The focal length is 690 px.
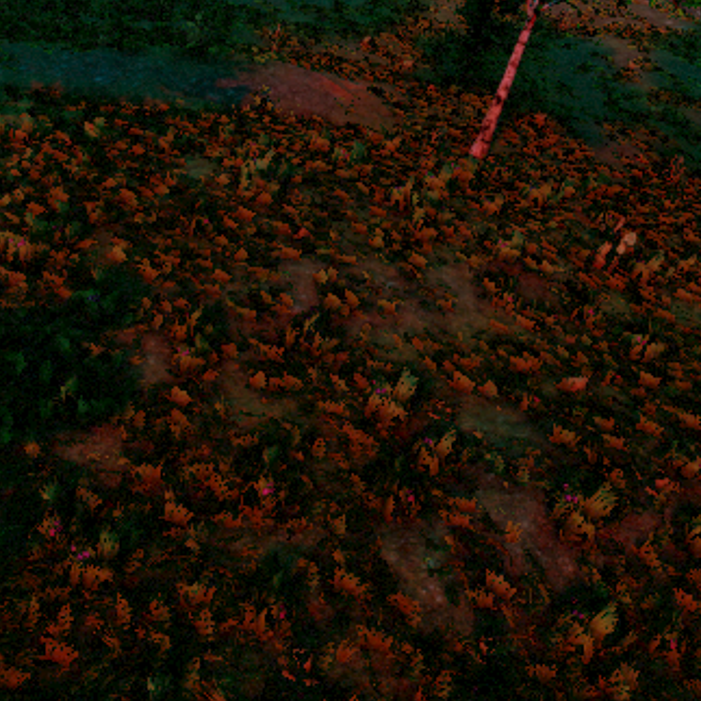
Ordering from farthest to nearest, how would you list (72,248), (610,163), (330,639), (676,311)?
1. (610,163)
2. (676,311)
3. (72,248)
4. (330,639)

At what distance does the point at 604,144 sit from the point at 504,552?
14.4 m

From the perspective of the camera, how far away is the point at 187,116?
14510mm

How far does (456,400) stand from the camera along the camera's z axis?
801cm

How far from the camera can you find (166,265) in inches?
352

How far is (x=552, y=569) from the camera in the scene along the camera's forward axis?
642cm

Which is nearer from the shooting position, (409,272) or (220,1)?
(409,272)

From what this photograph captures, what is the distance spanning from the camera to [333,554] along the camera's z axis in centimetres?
620

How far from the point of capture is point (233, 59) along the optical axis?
54.2ft

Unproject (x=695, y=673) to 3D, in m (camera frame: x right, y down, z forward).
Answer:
(2.90, 2.70, 5.87)

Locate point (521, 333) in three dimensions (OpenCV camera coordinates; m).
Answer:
(2.29, -0.24, 9.19)

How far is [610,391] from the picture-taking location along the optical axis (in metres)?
8.37

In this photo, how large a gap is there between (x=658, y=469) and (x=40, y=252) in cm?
770

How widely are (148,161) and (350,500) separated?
24.6 feet

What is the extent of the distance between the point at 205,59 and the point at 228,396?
38.7ft

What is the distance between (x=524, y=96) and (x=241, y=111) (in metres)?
9.39

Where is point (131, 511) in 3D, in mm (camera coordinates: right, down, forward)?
(-2042, 1490, 6593)

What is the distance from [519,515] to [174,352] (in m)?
4.20

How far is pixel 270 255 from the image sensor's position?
31.6ft

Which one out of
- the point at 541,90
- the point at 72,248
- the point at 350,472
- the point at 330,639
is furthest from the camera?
the point at 541,90

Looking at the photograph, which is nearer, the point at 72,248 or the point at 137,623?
the point at 137,623

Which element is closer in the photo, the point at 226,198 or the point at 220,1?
the point at 226,198

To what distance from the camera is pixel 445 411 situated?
7.79 meters
